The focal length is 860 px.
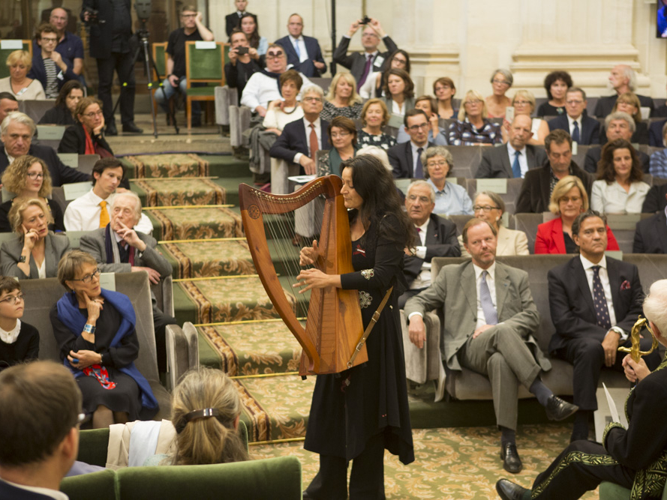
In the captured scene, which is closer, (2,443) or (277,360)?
(2,443)

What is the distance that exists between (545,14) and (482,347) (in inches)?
211

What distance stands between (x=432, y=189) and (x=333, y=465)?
2.06 metres

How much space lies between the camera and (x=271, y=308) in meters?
5.21

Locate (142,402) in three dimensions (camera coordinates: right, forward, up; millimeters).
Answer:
(-812, 3684, -653)

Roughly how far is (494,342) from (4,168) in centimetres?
334

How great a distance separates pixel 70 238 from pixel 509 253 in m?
2.35

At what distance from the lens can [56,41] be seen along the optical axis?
7927 mm

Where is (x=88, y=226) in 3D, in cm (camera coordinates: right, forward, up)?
(-138, 488, 13)

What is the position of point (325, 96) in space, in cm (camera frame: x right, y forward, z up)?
(-8, 797, 142)

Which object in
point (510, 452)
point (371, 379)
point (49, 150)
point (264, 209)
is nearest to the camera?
point (264, 209)

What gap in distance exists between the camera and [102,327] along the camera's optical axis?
145 inches

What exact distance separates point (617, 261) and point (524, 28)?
479 cm

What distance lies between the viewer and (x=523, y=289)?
4184 millimetres

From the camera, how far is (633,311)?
4.19 metres

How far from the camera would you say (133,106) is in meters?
9.04

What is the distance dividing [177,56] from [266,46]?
953 millimetres

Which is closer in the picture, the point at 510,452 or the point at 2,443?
the point at 2,443

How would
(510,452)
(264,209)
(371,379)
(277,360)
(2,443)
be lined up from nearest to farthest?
1. (2,443)
2. (264,209)
3. (371,379)
4. (510,452)
5. (277,360)

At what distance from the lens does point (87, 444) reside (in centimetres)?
220

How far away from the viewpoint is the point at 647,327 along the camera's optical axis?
2.82m

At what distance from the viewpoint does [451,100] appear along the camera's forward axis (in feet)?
24.7
